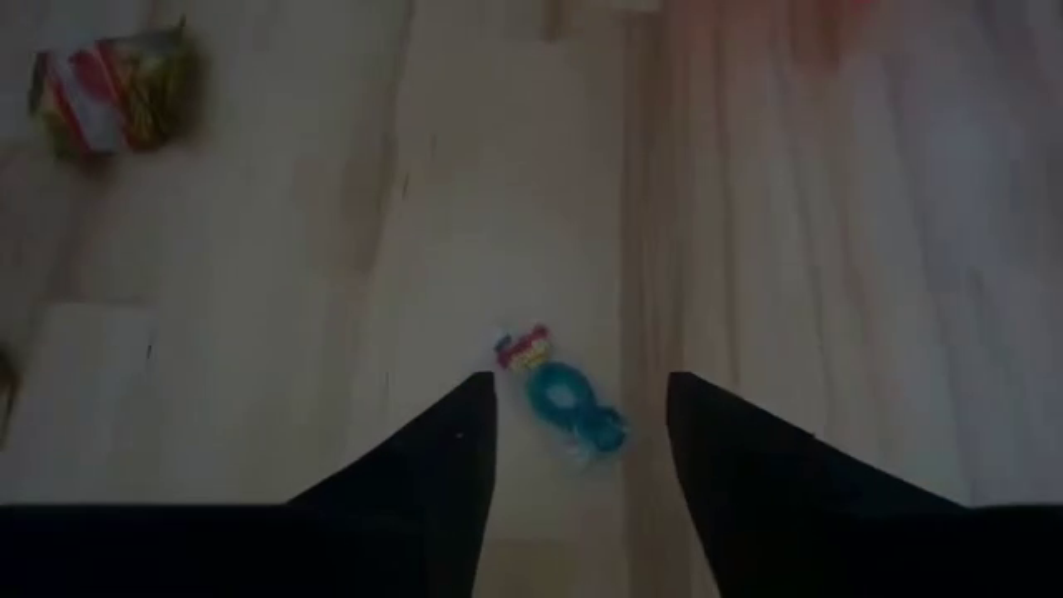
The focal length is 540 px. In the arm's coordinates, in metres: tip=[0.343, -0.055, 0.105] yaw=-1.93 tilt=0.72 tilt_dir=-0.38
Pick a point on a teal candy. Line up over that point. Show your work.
Teal candy: pixel (573, 409)
Going straight down, the gripper lands at: (559, 447)
Error right in the image: about 0.006 m
Error up in the image: about 0.014 m
Image right, in the arm's axes = (cos(yaw), sin(yaw)) = (cos(-1.93), sin(-1.93)) = (-0.352, -0.936)
Image up, in the arm's axes = (-sin(yaw), cos(yaw)) = (0.936, -0.352)
Move = error right * image right + error up * image up = 0.006 * (-0.352, -0.936) + 0.014 * (0.936, -0.352) = (0.011, -0.011) m
New position = tip + move = (0.343, -0.055) + (0.011, -0.011) = (0.354, -0.066) m
Distance to move = sqrt(0.011^2 + (-0.011)^2) = 0.016 m
Lined up already (within 0.02 m)? 0.016 < 0.02, so yes
